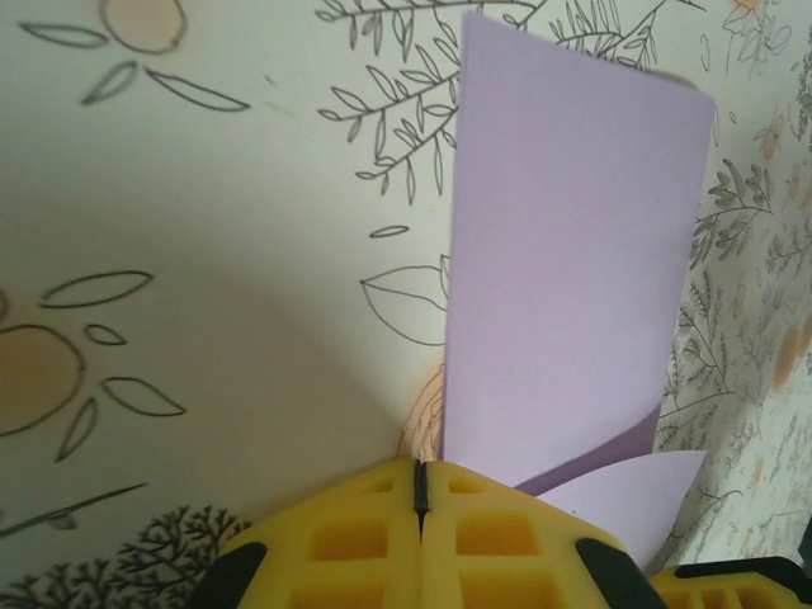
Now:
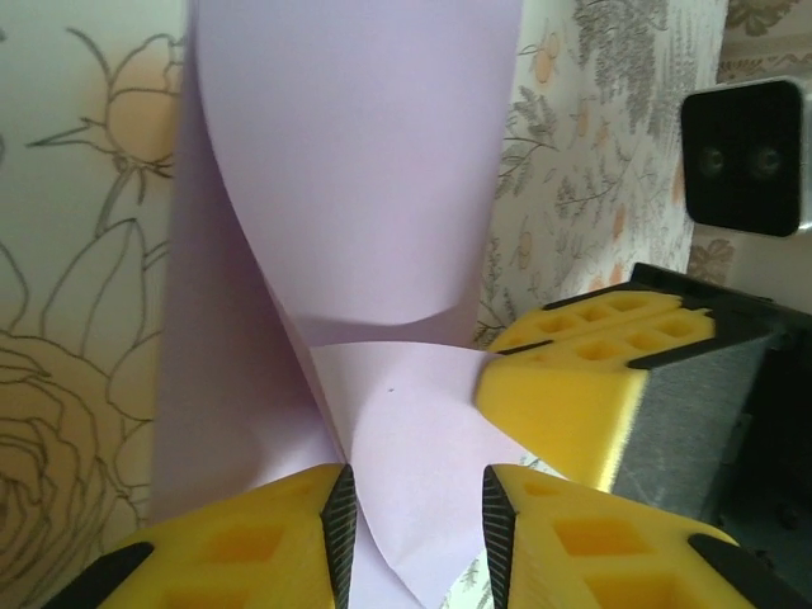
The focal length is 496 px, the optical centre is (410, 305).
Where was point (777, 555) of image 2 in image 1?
out of view
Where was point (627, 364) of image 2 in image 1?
out of view
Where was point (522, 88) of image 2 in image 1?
[752, 166]
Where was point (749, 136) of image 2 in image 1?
out of view
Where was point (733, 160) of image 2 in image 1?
out of view
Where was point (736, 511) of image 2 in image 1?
out of view
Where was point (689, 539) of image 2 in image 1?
on the gripper
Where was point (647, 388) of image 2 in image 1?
out of view
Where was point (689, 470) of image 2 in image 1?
out of view
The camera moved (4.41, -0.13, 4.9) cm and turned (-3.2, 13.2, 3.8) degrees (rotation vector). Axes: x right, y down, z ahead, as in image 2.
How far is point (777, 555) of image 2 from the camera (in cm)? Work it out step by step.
In image 1: out of view, so can't triangulate
Depth by eye ~ 12.7 cm
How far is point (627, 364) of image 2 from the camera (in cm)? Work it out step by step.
In image 1: out of view, so can't triangulate
Depth by eye ~ 11.4 cm
